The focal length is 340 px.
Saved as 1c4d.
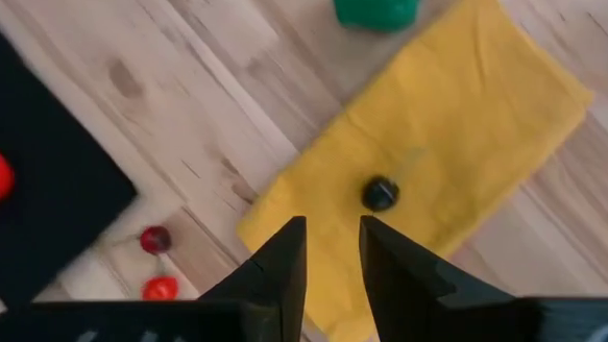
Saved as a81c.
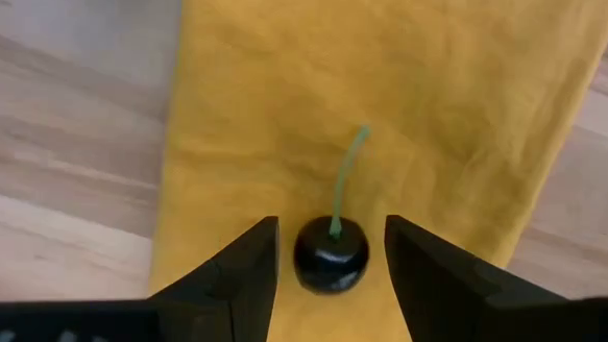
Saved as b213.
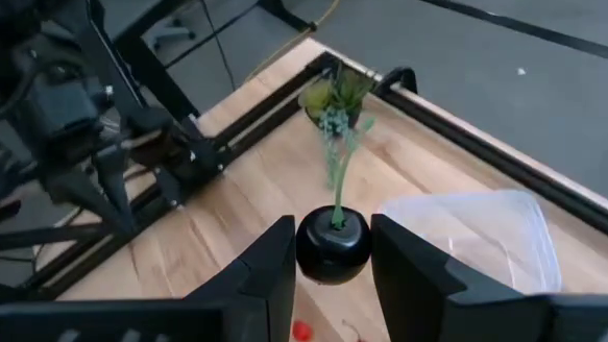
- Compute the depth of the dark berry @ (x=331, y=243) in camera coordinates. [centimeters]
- Approx. 10.3 cm.
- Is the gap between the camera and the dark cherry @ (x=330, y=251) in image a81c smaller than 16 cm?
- Yes.
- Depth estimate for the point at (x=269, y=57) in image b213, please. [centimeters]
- Approx. 232.7 cm.
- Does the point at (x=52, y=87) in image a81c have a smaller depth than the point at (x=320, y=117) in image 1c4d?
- Yes.
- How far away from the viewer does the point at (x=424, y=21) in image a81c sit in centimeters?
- Approx. 9.8 cm.
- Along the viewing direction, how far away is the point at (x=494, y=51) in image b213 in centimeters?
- Approx. 174.9 cm.
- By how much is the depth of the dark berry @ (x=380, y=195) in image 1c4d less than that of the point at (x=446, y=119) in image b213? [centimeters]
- 33.1 cm.
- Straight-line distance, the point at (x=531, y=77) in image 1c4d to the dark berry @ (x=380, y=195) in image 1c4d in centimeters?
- Approx. 12.6 cm.
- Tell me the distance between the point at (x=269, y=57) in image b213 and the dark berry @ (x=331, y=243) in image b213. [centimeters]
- Approx. 237.8 cm.
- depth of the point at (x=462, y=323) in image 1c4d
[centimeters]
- Approx. 4.9 cm.
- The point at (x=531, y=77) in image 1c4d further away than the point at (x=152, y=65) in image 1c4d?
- No.
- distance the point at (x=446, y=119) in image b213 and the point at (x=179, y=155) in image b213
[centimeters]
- Approx. 46.2 cm.
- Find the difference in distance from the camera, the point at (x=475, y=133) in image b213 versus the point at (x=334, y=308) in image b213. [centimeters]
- Approx. 7.0 cm.
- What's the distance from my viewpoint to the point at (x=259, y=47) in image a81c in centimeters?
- Approx. 9.7 cm.
